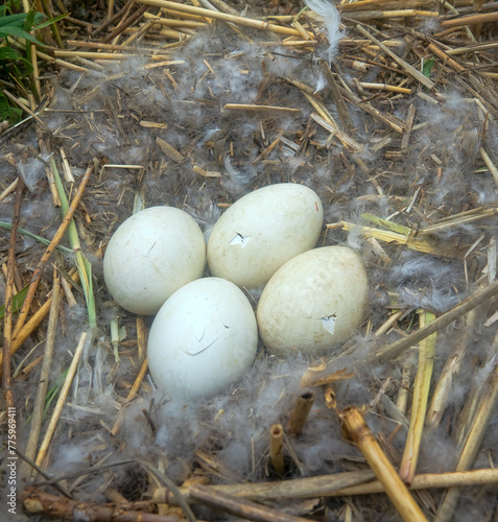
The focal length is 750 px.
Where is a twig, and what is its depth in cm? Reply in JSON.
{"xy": [44, 375], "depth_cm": 53.1}
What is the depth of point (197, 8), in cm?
67.1
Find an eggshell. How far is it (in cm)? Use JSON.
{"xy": [202, 339], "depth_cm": 52.2}
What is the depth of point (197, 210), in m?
0.640
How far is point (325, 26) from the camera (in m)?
0.655
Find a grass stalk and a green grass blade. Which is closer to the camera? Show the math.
Grass stalk: pixel (419, 400), depth ≈ 48.6 cm
Green grass blade: pixel (77, 250), depth ≈ 59.4 cm
Depths: 48.6 < 59.4
Closer to the camera: grass stalk
